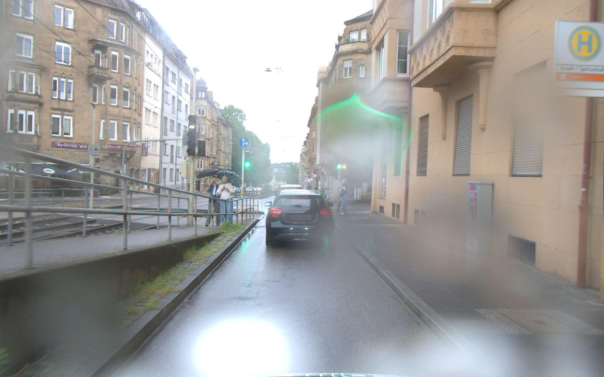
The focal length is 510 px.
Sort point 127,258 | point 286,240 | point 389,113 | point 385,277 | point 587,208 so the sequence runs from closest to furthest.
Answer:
point 127,258
point 587,208
point 385,277
point 286,240
point 389,113

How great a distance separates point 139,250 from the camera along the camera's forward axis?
6677 mm

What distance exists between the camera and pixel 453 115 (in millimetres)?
14228

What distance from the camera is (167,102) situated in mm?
73049

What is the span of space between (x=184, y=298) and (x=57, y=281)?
2.64 metres

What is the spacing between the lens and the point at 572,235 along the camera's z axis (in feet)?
26.4

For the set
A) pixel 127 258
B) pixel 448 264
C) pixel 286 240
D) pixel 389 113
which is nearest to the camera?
pixel 127 258

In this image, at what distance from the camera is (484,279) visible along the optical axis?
8.11 m

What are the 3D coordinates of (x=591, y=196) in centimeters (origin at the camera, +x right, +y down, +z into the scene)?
(415, 15, 740)

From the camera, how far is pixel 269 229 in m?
12.2

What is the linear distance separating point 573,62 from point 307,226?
279 inches

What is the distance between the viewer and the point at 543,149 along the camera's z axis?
916cm

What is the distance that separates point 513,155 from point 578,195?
2.58m

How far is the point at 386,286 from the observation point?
7.84 meters

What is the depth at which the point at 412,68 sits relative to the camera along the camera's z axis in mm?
15188

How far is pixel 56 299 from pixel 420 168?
15.1 m

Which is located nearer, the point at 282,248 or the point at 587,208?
the point at 587,208

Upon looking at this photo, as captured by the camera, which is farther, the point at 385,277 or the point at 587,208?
the point at 385,277

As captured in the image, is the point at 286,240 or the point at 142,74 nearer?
the point at 286,240

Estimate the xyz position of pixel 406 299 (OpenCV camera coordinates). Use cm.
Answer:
(134, 148, 688)

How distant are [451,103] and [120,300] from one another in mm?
11279

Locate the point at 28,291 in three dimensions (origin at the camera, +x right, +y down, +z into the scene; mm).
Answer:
(-2041, 743, 3717)

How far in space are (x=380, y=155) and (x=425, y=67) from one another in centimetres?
1245
